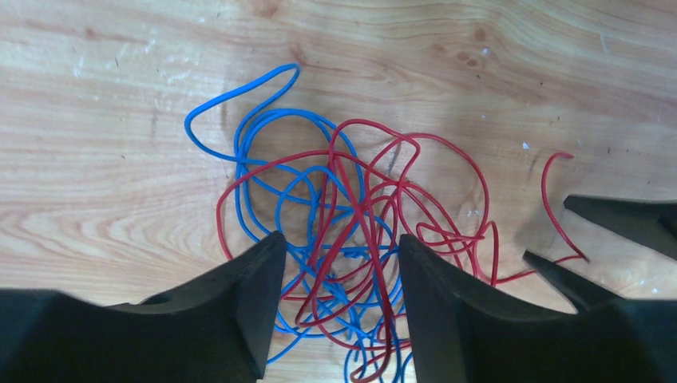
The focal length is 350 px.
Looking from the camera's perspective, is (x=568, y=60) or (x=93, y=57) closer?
(x=93, y=57)

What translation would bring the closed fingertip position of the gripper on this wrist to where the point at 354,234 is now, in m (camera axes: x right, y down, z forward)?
(0.005, 0.001, 0.023)

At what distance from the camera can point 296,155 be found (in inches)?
5.94

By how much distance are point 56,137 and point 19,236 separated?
0.050 m

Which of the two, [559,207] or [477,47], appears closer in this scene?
[477,47]

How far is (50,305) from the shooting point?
3.5 cm

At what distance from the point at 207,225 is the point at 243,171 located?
3.2 centimetres

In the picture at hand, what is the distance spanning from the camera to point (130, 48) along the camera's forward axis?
0.130 m

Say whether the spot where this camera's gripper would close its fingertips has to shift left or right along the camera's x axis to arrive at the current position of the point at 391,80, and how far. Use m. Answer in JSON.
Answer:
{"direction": "right", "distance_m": 0.021}

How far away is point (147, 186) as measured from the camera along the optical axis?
0.490 ft

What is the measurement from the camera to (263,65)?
0.456ft

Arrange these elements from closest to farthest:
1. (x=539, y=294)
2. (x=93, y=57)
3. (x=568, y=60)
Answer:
(x=93, y=57), (x=568, y=60), (x=539, y=294)

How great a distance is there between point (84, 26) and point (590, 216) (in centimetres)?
23.4

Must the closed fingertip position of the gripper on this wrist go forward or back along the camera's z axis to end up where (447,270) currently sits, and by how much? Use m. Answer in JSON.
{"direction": "back", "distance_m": 0.050}

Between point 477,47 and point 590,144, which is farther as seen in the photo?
point 590,144

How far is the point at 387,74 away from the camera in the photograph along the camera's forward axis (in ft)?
0.482

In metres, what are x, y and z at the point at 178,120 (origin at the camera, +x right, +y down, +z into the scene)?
(-0.069, -0.031, 0.142)

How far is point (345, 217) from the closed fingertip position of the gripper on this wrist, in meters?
0.018

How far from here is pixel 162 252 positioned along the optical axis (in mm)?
161

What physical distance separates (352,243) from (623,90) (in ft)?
0.497

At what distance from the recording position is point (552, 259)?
19.7 centimetres

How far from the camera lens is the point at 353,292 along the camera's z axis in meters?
0.183

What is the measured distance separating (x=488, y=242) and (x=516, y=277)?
3.1 centimetres

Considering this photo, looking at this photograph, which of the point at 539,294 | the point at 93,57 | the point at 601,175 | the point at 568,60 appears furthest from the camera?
the point at 539,294

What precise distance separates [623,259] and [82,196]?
0.948ft

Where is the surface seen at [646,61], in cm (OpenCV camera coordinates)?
(14.3, -6.3, 16.1)

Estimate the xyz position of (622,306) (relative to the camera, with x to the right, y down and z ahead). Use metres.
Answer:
(0.028, 0.011, 0.035)
